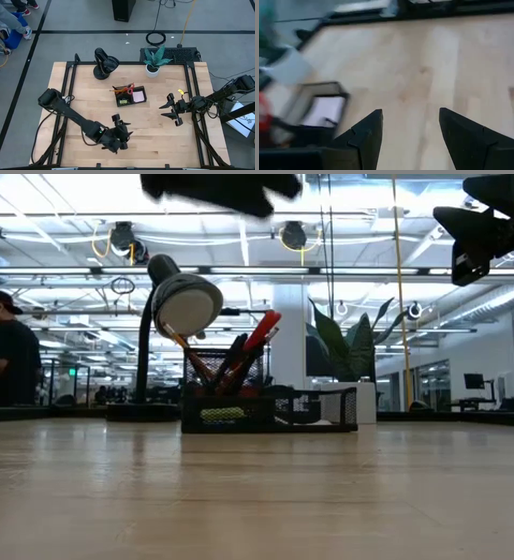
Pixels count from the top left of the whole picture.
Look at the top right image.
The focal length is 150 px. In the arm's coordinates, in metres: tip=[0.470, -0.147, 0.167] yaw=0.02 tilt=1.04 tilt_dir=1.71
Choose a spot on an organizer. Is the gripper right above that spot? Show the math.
Organizer: at (314, 111)
Where the gripper would land: (424, 165)
Offset right in the picture ~ -0.239 m
Offset up in the picture ~ 0.125 m
Picture right, in the arm's axes = (cos(yaw), sin(yaw)) = (cos(0.02), sin(0.02)) = (1.000, 0.020)
Picture up, in the arm's axes = (-sin(yaw), cos(yaw)) = (-0.020, 1.000)
Move = offset right * picture right + offset up * picture up = -0.239 * (1.000, 0.020) + 0.125 * (-0.020, 1.000) = (-0.241, 0.120) m
Target = tip + move = (0.470, -0.147) + (-0.241, 0.120) = (0.229, -0.027) m
Distance to move = sqrt((-0.241)**2 + 0.120**2) = 0.269 m
Lined up (within 0.02 m)? 0.269 >= 0.02, so no
